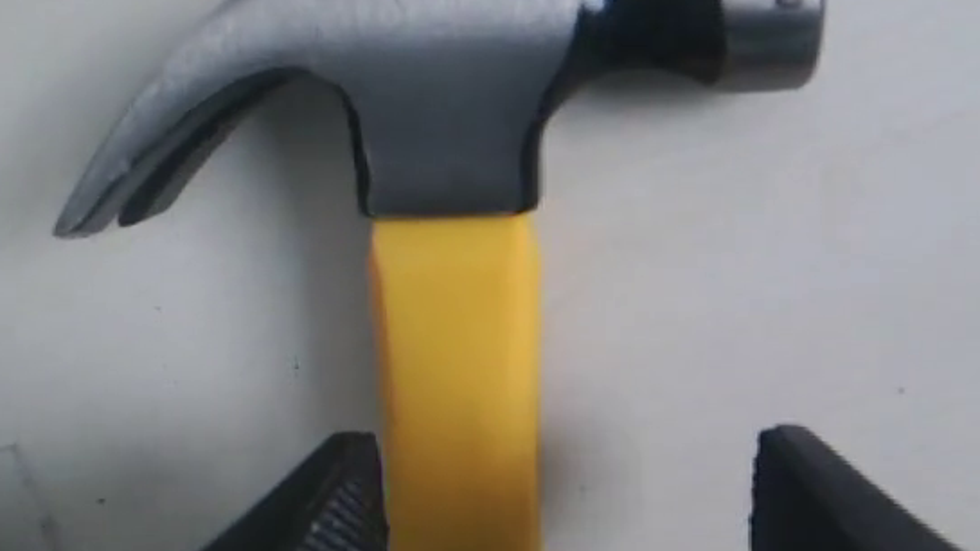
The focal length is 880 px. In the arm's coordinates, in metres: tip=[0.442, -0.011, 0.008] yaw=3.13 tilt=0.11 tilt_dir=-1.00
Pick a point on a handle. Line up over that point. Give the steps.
Handle: pixel (455, 373)
Going straight down, the gripper lands at: (566, 379)
Offset right in the picture ≈ -0.016 m
Offset up in the picture ≈ 0.010 m
Picture right, in the arm's axes = (cos(yaw), sin(yaw)) = (cos(3.13), sin(3.13)) = (-1.000, 0.012)
Picture up, in the arm's axes = (-sin(yaw), cos(yaw)) = (-0.012, -1.000)
Move = offset right × picture right + offset up × picture up = -0.016 × (-1.000, 0.012) + 0.010 × (-0.012, -1.000) = (0.016, -0.010) m
New position = tip + move = (0.442, -0.011) + (0.016, -0.010) = (0.458, -0.021) m
Distance to move = √(0.016² + (-0.010)²) = 0.019 m
Lined up to begin with (within 0.02 m)? 0.019 < 0.02, so yes
